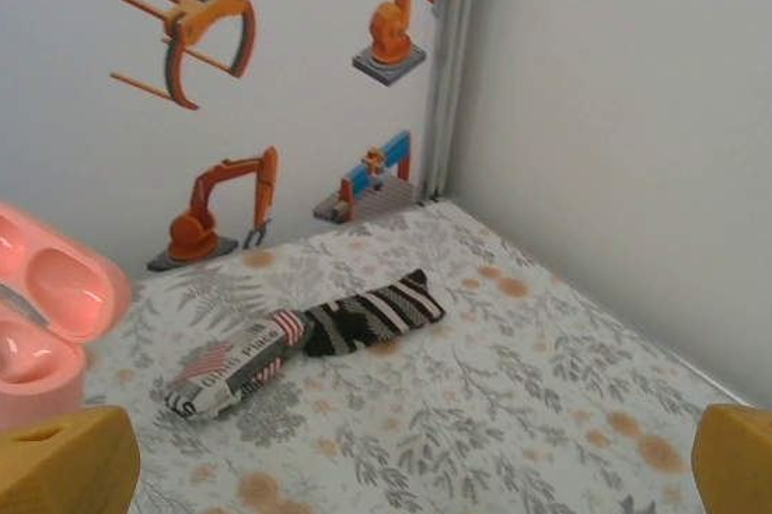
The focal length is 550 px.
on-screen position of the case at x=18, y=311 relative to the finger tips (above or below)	Above
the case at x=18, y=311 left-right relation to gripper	Left
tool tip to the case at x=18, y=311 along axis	5.0cm
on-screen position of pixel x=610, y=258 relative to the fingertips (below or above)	Above
